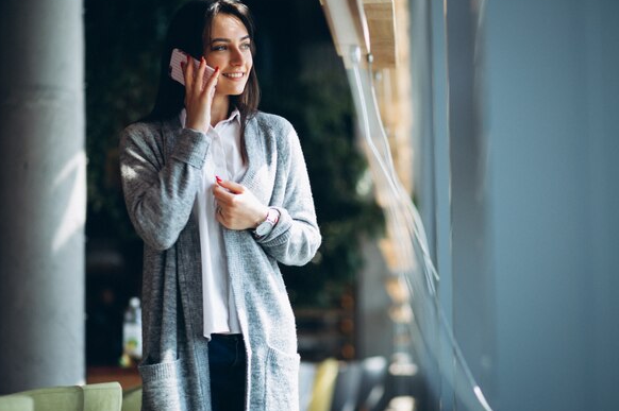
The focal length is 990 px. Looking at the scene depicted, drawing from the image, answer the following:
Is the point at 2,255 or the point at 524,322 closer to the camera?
the point at 524,322

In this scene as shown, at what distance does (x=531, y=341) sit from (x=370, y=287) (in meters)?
12.7

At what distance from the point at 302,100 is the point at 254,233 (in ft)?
25.6

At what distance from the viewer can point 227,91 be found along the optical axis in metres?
1.98

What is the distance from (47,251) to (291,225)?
2.45m

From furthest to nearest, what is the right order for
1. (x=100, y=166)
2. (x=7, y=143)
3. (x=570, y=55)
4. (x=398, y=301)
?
(x=398, y=301) → (x=100, y=166) → (x=7, y=143) → (x=570, y=55)

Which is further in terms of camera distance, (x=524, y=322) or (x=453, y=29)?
(x=453, y=29)

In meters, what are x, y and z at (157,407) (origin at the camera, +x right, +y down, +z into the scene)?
(-0.28, 0.37, 1.80)

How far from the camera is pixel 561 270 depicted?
5.29 ft

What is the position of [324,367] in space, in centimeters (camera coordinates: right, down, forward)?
(12, 124, 754)

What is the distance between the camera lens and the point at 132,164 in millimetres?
1932

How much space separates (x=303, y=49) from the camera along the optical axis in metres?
15.1

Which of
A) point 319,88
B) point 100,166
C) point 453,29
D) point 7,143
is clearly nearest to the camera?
point 453,29

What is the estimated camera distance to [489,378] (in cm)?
282

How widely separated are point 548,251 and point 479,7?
1336mm

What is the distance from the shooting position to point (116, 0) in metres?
6.61

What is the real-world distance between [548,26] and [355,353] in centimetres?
1296

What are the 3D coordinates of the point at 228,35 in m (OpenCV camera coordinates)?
(-0.16, -0.34, 1.97)

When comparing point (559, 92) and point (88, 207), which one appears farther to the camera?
point (88, 207)

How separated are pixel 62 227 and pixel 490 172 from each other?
9.12ft

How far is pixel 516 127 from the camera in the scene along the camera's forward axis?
5.48 ft

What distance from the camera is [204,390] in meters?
1.83

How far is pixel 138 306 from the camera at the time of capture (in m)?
4.97
